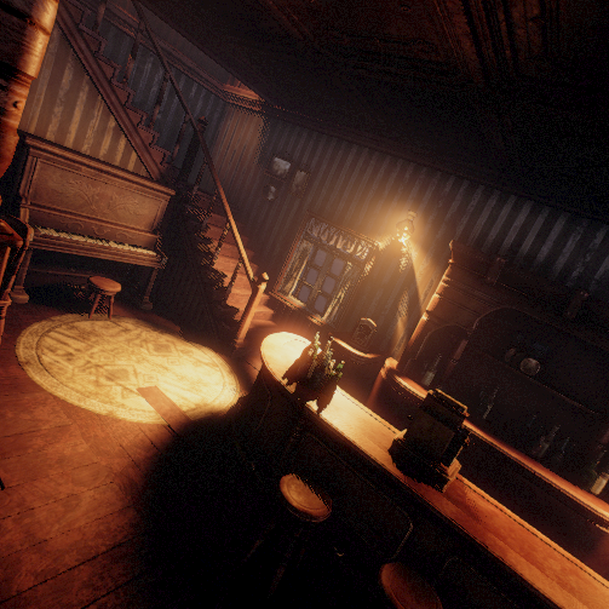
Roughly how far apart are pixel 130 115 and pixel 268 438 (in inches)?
198

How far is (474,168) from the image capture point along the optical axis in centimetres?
527

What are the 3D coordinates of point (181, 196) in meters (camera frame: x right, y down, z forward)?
(-2.09, -1.82, 6.73)

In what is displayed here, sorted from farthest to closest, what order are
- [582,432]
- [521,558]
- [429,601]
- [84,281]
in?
1. [84,281]
2. [582,432]
3. [521,558]
4. [429,601]

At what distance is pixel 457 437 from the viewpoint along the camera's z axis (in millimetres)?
2818

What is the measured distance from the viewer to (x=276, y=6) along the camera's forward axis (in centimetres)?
359

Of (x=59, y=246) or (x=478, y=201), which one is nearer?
(x=59, y=246)

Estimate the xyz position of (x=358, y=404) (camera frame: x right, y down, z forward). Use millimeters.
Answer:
(520, 956, 3634)

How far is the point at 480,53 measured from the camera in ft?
9.20

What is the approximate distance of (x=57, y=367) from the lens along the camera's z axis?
3.96 meters

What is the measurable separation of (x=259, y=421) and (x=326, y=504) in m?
1.24

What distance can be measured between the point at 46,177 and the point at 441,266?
5262 millimetres

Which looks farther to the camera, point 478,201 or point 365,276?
point 365,276

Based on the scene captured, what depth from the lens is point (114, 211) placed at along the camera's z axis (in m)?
5.72

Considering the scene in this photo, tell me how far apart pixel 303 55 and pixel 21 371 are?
4.35 m

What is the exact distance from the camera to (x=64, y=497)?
2699 millimetres

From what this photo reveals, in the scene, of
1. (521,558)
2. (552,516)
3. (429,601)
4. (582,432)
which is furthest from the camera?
(582,432)

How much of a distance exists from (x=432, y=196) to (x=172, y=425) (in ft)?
15.1

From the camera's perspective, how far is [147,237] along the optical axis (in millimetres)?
6108

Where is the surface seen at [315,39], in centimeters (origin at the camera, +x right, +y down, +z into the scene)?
(11, -261, 386)

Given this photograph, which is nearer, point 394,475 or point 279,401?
point 394,475

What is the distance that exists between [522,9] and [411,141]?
3456mm

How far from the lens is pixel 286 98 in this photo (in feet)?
21.4
